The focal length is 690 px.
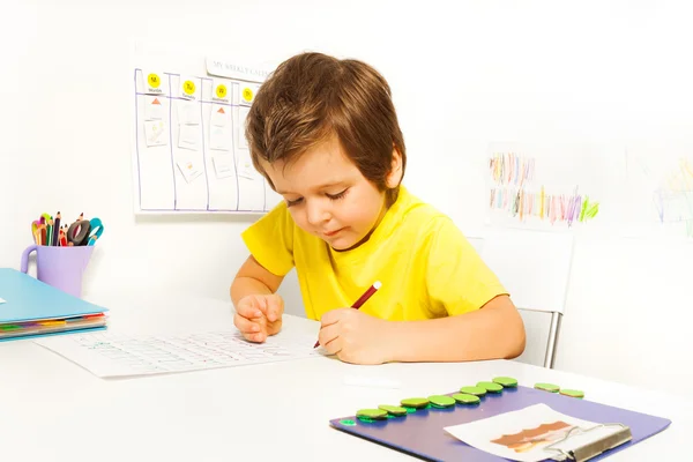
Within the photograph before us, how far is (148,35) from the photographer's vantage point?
1.38 m

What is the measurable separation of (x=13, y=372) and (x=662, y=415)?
67 centimetres

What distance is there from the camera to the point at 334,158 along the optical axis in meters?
1.02

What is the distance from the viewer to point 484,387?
709 mm

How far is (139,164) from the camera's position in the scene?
137 cm

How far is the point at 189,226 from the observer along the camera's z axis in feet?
4.85

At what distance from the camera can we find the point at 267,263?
1326mm

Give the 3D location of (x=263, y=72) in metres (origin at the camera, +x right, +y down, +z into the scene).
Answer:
(-0.19, -0.36, 1.56)

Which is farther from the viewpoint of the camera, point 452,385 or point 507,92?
point 507,92

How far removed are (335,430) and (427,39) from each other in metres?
1.49

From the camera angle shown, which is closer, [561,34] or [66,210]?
[66,210]

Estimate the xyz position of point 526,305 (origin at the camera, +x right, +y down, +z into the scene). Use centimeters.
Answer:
(33, 14, 126)

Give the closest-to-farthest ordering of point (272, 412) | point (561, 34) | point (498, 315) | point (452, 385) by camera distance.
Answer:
1. point (272, 412)
2. point (452, 385)
3. point (498, 315)
4. point (561, 34)

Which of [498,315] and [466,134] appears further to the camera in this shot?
[466,134]

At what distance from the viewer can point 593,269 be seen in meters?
1.54

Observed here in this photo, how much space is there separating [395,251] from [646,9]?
794mm

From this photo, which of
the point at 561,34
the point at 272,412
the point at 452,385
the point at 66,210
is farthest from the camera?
the point at 561,34

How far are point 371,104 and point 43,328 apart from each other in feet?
1.89

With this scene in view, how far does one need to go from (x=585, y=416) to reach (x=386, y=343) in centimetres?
28

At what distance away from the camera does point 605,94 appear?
152 centimetres

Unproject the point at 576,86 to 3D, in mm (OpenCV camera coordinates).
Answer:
(526, -331, 1575)

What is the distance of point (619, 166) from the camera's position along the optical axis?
1493 mm

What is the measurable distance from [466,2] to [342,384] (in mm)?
1417
